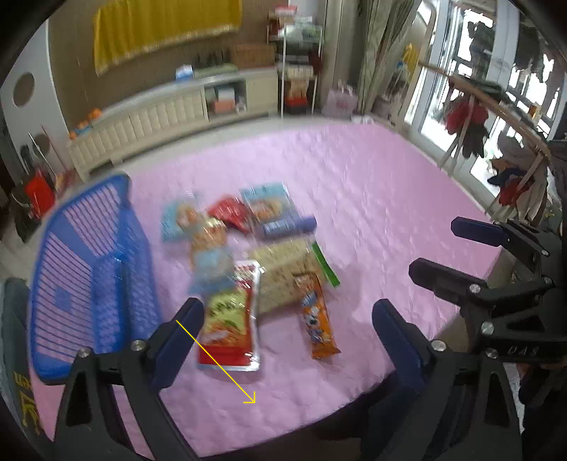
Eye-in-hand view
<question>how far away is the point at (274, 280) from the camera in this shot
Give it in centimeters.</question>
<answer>24.1</answer>
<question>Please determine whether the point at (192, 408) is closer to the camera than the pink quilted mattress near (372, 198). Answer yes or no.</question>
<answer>Yes</answer>
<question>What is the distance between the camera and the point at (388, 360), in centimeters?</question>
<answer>20.6</answer>
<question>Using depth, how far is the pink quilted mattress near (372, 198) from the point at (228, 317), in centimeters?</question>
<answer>31.0</answer>
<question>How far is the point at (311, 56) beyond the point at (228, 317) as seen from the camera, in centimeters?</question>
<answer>101.8</answer>
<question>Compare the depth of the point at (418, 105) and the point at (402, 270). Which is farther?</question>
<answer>point at (418, 105)</answer>
